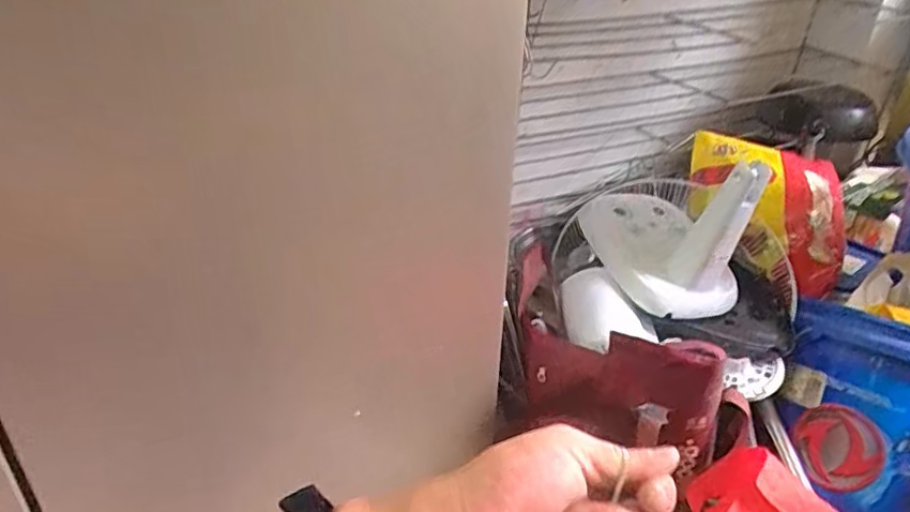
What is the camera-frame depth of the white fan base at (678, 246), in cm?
89.4
